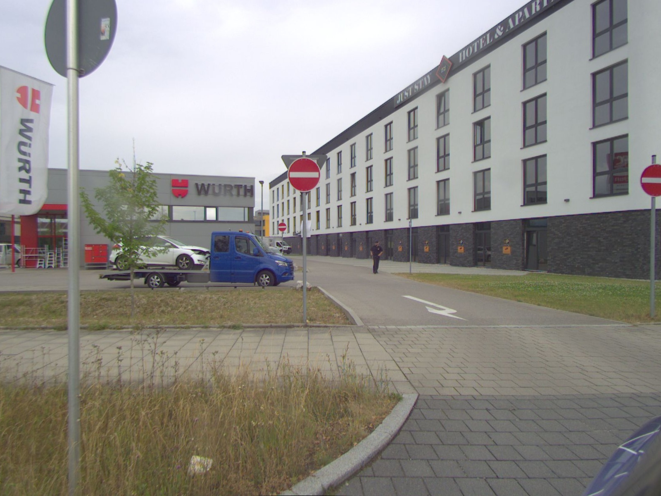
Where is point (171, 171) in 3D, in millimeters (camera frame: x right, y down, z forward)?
(-11596, -5342, 29143)

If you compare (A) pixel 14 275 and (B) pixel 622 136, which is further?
(A) pixel 14 275

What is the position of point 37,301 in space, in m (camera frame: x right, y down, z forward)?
(-10.61, 1.86, 14.20)

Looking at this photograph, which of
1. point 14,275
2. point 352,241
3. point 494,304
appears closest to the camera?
point 494,304

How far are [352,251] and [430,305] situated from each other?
37571 millimetres

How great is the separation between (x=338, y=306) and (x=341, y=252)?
41060 millimetres

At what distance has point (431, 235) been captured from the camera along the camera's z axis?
32.4 metres

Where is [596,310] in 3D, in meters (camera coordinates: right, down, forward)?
(5.38, 1.21, 8.74)

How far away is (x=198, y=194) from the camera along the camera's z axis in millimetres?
29821

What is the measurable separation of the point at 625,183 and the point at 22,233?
37922mm

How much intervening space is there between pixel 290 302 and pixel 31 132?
9142 mm

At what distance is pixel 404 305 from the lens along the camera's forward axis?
964 cm

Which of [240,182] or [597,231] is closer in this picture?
[597,231]

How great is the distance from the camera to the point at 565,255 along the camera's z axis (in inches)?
851

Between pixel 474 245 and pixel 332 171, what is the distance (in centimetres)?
2770

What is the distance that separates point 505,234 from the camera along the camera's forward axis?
25.4 meters

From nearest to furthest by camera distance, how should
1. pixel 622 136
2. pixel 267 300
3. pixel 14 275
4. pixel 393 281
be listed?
pixel 267 300 < pixel 393 281 < pixel 622 136 < pixel 14 275

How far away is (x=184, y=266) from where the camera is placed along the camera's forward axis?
53.1 feet

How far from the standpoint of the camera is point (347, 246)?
157 ft

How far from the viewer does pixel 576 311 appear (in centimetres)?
842

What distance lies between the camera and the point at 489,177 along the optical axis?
27.2 m

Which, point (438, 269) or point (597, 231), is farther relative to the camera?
point (438, 269)

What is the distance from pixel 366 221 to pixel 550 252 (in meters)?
22.4
